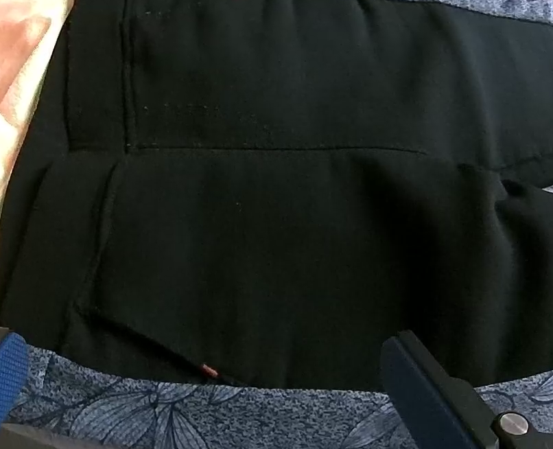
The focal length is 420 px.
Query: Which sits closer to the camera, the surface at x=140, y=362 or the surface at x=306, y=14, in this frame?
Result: surface at x=140, y=362
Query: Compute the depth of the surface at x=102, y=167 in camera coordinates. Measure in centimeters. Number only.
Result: 23.8
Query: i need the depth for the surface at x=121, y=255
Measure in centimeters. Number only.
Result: 22.4
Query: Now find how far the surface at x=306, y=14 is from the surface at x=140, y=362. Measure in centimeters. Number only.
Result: 26.4
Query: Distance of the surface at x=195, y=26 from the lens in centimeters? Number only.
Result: 27.6
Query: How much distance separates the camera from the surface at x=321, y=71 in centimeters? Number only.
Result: 27.5
